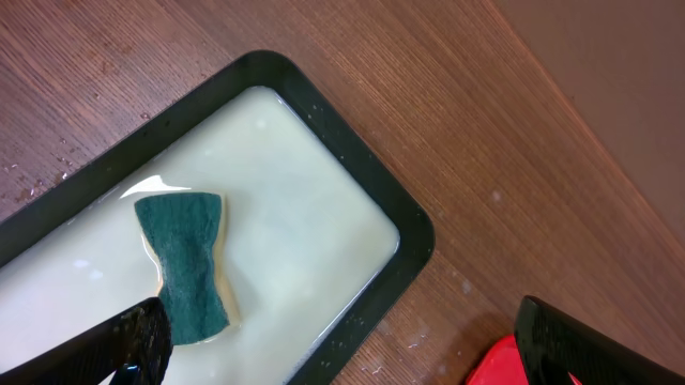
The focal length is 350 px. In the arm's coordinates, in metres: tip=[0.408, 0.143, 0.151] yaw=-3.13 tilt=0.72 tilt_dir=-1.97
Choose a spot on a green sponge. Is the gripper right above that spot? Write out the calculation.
Green sponge: at (179, 217)
Going straight down, the gripper lands at: (266, 282)
Error right in the picture ≈ -0.057 m
Error up in the picture ≈ 0.040 m
Picture right, in the arm's axes = (cos(yaw), sin(yaw)) = (cos(-3.13), sin(-3.13)) = (-1.000, -0.012)
Picture up, in the arm's axes = (-sin(yaw), cos(yaw)) = (0.012, -1.000)
Move = error right × picture right + error up × picture up = -0.057 × (-1.000, -0.012) + 0.040 × (0.012, -1.000) = (0.057, -0.039) m
New position = tip + move = (0.408, 0.143) + (0.057, -0.039) = (0.465, 0.104) m
Distance to move = √(0.057² + (-0.039)²) = 0.069 m
Lined up (within 0.02 m)? 0.069 ≥ 0.02, so no
